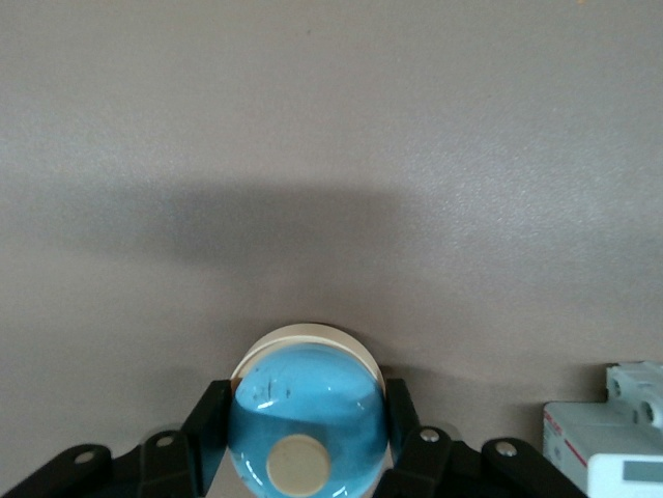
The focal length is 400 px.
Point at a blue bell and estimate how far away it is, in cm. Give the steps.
Position in the image: (311, 400)
Edges: (230, 410), (385, 410)
Apparent span = 385 - 230 = 155 px
Real span ≈ 5.4 cm
Distance from the camera = focal length * real span / apparent span = 400 * 5.4 / 155 = 13.9 cm
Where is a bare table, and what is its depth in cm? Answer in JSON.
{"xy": [332, 125], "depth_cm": 15.7}
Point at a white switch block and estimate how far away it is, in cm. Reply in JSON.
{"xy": [610, 432], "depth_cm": 14.1}
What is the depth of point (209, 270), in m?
0.17
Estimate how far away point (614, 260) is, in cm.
15.2
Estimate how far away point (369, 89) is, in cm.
15.4
